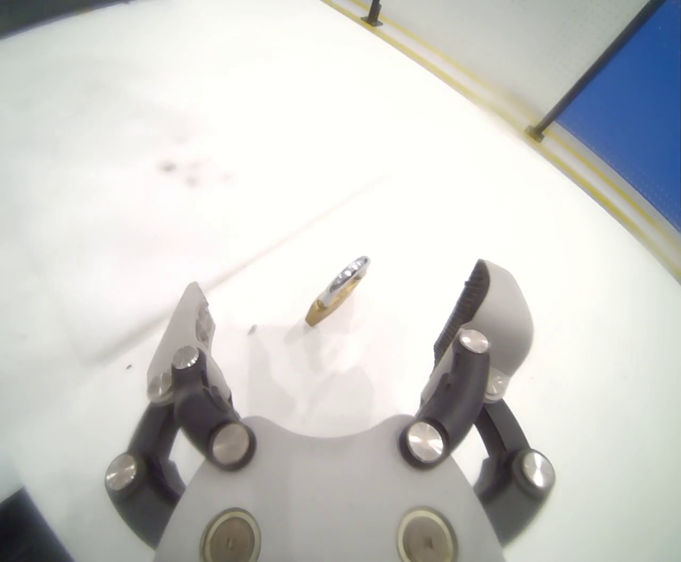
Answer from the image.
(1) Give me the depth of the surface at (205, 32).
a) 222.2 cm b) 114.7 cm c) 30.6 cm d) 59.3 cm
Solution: c
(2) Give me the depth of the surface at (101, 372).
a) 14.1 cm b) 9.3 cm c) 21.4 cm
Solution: a
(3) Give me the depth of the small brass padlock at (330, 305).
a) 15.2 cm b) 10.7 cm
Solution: a
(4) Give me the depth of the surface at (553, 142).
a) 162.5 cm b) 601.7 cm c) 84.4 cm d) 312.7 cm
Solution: a
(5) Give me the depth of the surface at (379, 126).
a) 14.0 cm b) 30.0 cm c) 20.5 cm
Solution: b
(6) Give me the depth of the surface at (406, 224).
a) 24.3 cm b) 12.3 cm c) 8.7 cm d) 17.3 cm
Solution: a
